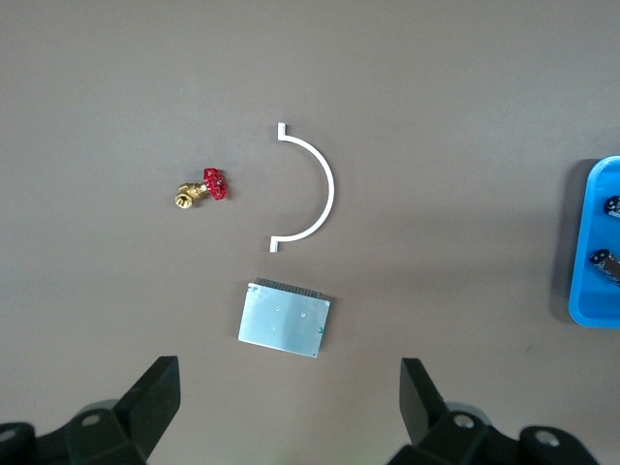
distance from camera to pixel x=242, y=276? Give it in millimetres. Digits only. 623
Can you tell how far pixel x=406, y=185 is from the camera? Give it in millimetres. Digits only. 587
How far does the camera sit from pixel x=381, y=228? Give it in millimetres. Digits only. 600
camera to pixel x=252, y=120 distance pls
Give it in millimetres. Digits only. 580
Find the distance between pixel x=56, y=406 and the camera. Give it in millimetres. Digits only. 673
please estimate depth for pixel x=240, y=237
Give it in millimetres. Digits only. 612
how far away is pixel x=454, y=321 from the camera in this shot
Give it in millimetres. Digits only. 621
